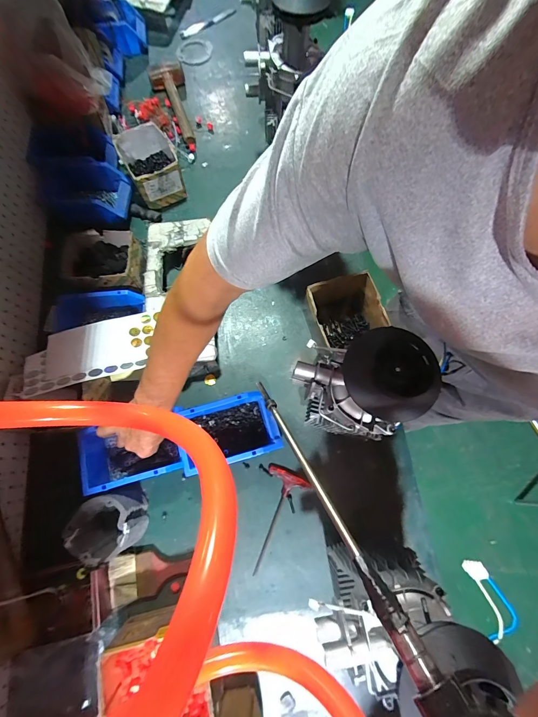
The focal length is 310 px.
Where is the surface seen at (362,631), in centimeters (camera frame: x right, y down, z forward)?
(10.8, 31.8, 35.8)

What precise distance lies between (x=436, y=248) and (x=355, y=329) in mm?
465

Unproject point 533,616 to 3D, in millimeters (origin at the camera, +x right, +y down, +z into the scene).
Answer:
(980, 956, 1139)

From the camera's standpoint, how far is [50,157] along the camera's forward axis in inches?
27.91

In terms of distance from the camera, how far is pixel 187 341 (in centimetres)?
40.6

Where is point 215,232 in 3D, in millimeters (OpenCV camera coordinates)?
(-54, -127, 312)

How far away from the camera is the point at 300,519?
1.925 ft

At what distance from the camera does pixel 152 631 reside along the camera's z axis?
1.534 ft

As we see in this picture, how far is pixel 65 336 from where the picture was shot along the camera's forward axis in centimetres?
59.5

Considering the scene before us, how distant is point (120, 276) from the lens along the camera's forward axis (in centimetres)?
62.5

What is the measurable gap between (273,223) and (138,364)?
43.1 cm

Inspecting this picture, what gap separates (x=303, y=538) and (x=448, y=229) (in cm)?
57.2

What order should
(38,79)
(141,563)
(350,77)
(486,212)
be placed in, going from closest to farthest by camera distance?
(350,77) < (486,212) < (141,563) < (38,79)

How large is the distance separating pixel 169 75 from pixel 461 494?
1794 millimetres

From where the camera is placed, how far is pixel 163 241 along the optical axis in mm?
694

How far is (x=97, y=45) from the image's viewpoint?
81.9 centimetres

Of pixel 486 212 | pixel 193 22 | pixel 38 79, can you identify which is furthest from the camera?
pixel 193 22

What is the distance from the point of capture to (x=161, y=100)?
0.90 metres

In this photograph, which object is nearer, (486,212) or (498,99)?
(498,99)

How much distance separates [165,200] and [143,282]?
0.26 m

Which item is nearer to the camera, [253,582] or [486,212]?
[486,212]

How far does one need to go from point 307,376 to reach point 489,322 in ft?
0.76

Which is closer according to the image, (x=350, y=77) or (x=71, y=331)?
(x=350, y=77)
